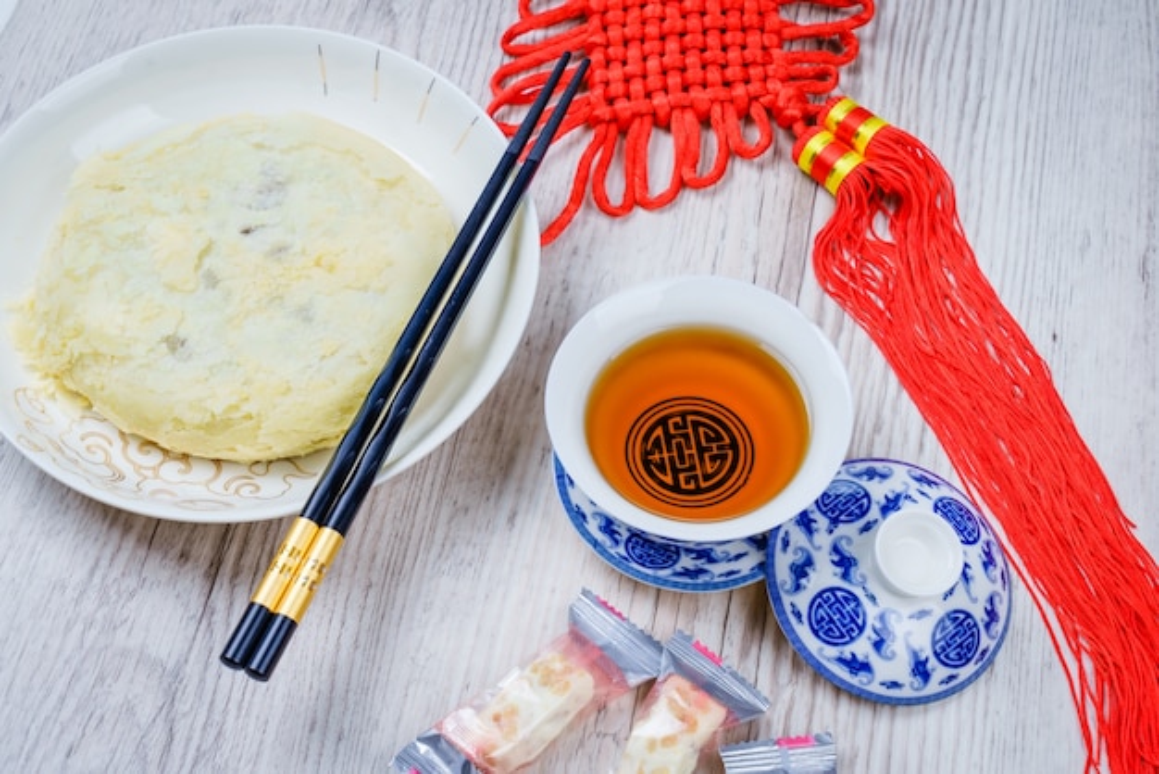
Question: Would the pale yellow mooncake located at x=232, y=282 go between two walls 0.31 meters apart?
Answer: Yes

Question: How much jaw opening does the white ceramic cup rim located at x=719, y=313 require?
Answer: 0.101 meters

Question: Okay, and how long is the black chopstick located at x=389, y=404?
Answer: 0.219 meters

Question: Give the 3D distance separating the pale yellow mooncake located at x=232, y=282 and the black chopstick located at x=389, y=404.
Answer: 0.073 meters

